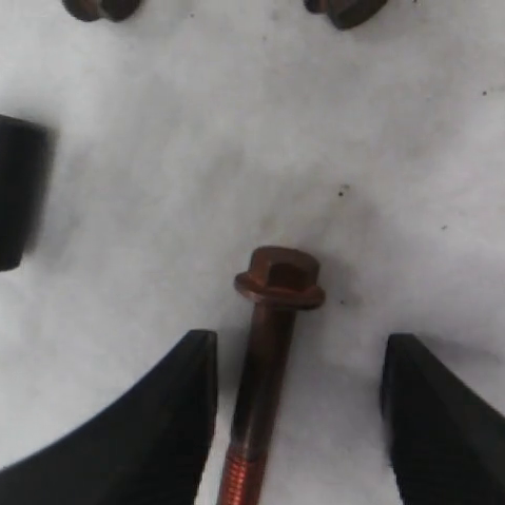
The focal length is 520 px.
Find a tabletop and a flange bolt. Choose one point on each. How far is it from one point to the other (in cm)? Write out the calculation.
Tabletop: at (463, 190), depth ≈ 11.7 cm
Flange bolt: at (274, 349), depth ≈ 11.8 cm
Difference across the image ≈ 5.6 cm
Depth difference = 11.8 − 11.7 = 0.1 cm
Total distance = √(difference across the image² + depth difference²) = √(5.6² + 0.1²) = 5.6 cm
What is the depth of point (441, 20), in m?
0.11
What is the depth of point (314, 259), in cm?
11.9
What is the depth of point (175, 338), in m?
0.13
